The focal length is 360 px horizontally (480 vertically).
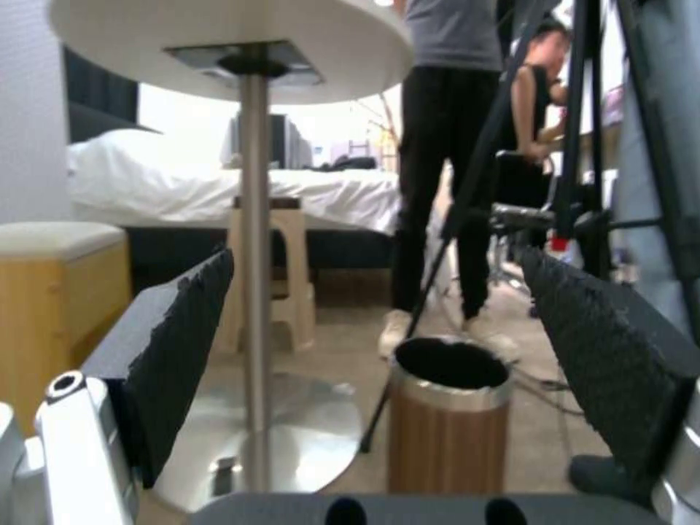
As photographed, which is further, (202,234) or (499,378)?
(202,234)

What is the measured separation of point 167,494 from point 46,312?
342 mm

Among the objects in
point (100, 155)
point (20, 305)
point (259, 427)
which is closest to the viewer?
point (20, 305)

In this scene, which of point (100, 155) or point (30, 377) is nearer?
point (30, 377)

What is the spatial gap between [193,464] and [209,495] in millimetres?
108

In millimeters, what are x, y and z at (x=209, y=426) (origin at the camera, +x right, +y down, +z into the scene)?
(-362, 319, 911)

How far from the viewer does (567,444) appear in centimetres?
88.3

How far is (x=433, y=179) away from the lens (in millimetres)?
1290

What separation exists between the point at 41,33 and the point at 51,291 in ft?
2.446

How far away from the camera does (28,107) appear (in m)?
0.972

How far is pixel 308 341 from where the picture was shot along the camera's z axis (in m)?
1.445

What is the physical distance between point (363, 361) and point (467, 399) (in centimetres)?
80.4

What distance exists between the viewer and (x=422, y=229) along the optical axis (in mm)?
1356

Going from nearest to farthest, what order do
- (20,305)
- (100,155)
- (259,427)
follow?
(20,305) < (259,427) < (100,155)

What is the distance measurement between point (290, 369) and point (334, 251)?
2.202 ft

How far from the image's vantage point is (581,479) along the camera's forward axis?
0.726 metres

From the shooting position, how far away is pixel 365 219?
1.826 metres

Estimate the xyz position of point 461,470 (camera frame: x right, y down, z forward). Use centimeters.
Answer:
(16.9, 24.0, 54.0)

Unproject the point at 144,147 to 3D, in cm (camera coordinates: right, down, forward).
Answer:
(-105.1, -43.5, 181.1)

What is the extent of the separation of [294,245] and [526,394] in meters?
0.905

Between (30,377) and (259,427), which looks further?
(259,427)

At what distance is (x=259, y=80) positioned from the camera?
2.607 ft

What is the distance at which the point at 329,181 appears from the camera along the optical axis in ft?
5.777
